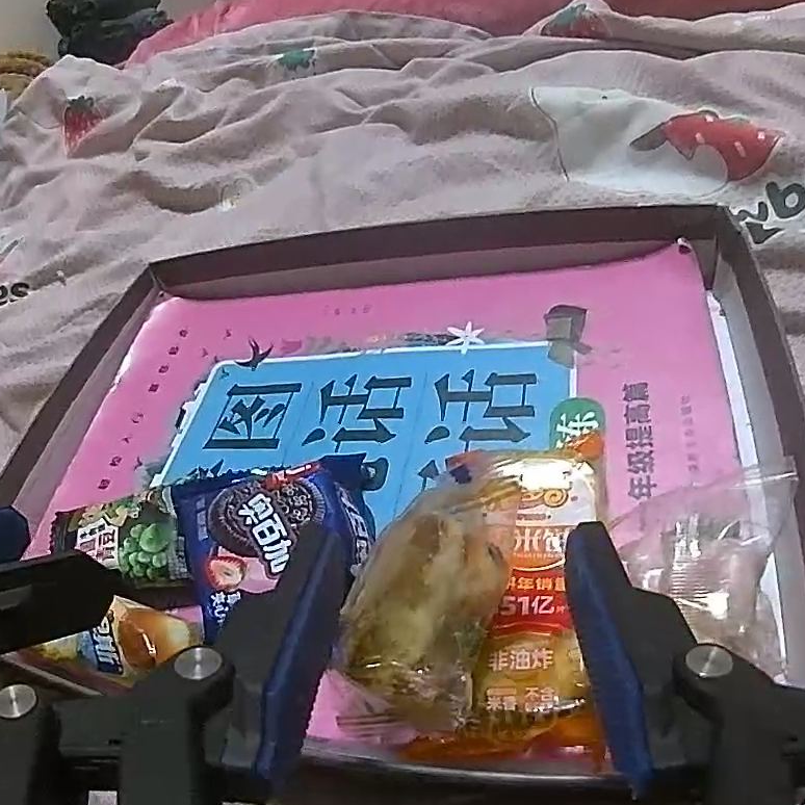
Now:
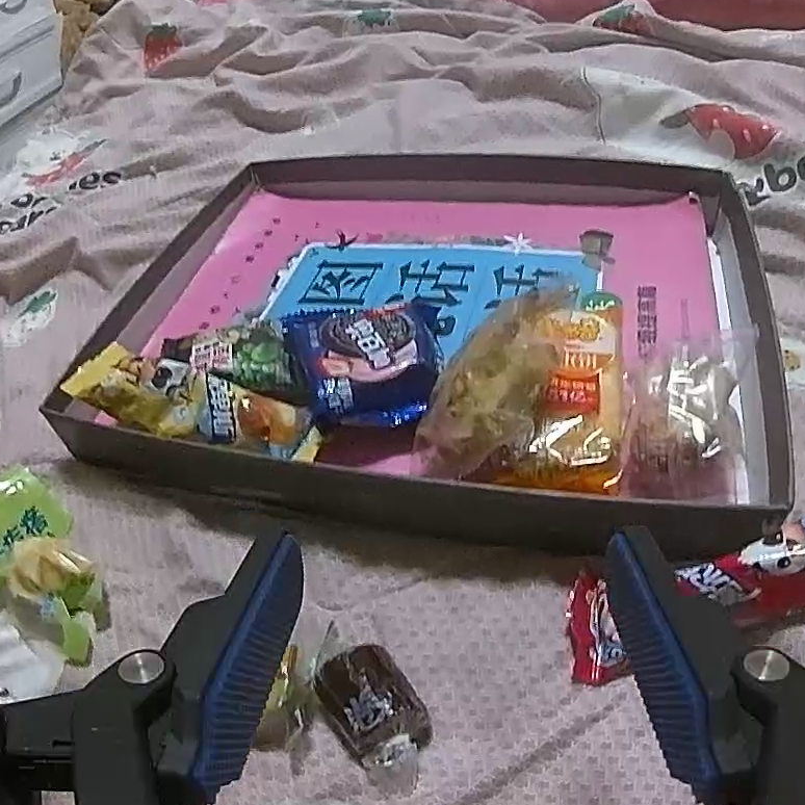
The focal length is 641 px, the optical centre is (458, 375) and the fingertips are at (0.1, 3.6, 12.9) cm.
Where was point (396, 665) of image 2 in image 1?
out of view
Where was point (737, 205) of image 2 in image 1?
[741, 248]
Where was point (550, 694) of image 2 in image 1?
out of view
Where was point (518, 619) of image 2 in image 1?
out of view
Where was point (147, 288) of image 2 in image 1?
[41, 438]
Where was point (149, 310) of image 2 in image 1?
[45, 466]
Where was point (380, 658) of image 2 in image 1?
out of view
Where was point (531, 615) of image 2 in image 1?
out of view
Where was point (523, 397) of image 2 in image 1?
[456, 642]
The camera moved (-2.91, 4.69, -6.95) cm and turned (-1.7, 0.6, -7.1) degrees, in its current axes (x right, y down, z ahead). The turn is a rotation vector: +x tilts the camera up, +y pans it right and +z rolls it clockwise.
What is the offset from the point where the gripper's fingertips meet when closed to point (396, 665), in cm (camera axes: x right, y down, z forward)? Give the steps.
Same point in image 1: out of view, so can't triangulate
Depth ≈ 17.9 cm
Right of the camera ≈ -1.9 cm
Down from the camera ≈ 8.8 cm
Offset = (right, down, depth) - fingertips = (-1.9, 8.8, 17.9) - (0.1, 3.6, 12.9) = (-2.0, 5.2, 5.0) cm
Between the fingers? no
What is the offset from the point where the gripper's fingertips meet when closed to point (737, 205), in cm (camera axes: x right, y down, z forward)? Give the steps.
Same point in image 1: (741, 248)
Lens distortion: too large to triangulate
Depth ≈ 30.1 cm
Right of the camera ≈ 14.5 cm
Down from the camera ≈ -8.8 cm
Offset = (right, down, depth) - fingertips = (14.5, -8.8, 30.1) - (0.1, 3.6, 12.9) = (14.4, -12.4, 17.2) cm
Between the fingers? no
